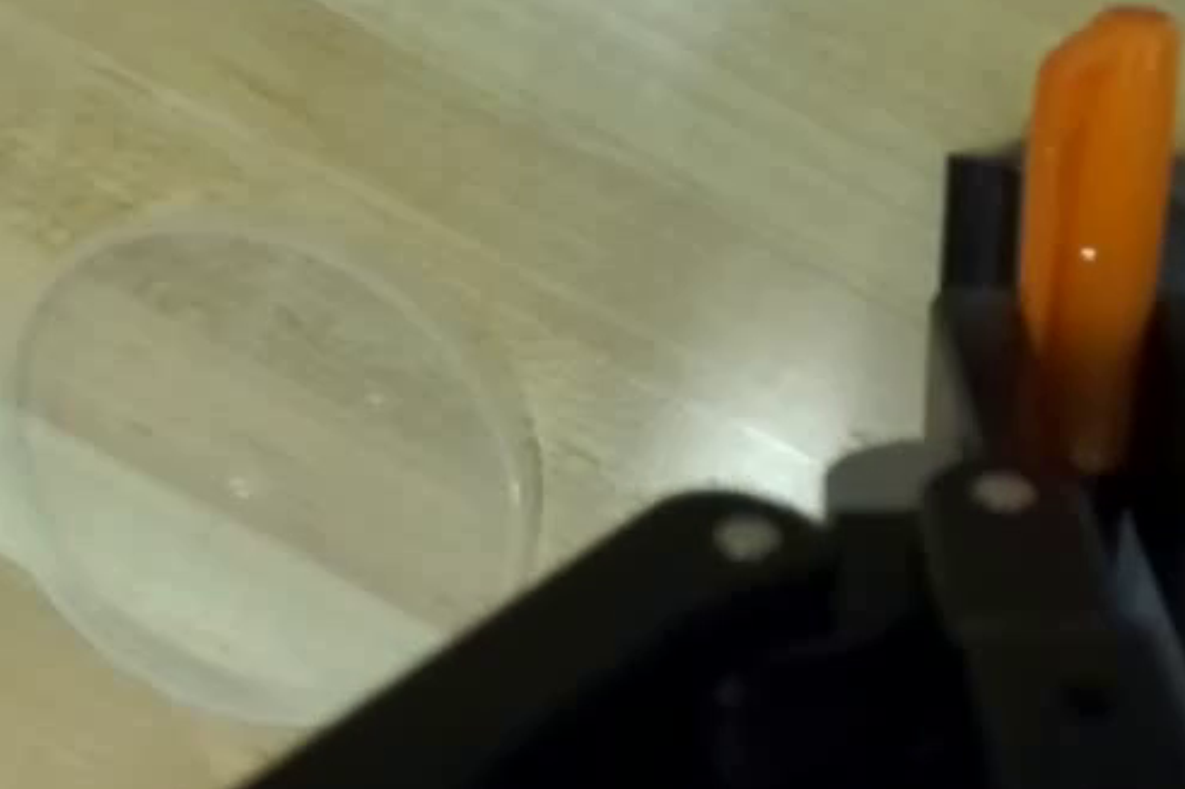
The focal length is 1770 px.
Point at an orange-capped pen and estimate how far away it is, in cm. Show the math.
Location: (1108, 76)
Edges: (1022, 233), (1162, 243)
Span in the image = sqrt((1162 - 1022)^2 + (243 - 233)^2) = 140 px
True span ≈ 1.2 cm
Depth = focal length * true span / span in the image = 1770 * 1.2 / 140 = 15.2 cm
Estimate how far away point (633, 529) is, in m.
0.12
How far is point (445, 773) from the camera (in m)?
0.10
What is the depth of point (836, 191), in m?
0.22
